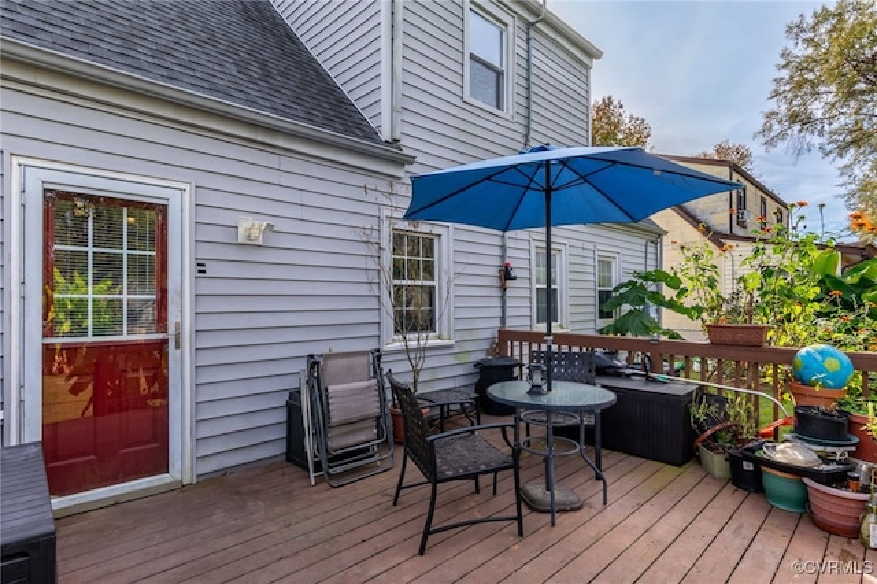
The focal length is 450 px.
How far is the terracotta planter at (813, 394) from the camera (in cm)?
299.9
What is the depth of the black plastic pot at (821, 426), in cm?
280.5
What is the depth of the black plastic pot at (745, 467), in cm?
312.1
